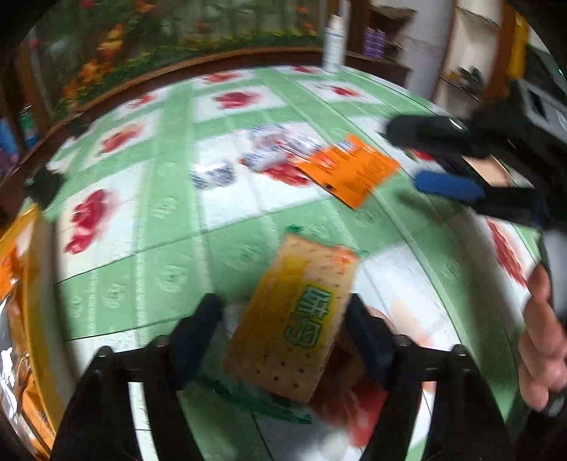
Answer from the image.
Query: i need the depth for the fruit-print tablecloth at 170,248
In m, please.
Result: 0.142 m
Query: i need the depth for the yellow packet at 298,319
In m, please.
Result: 0.102 m
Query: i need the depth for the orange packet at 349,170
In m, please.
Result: 0.178 m
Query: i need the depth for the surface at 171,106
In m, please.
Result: 0.304 m
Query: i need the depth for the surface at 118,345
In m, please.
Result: 0.100 m
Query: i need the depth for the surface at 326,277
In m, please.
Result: 0.113 m
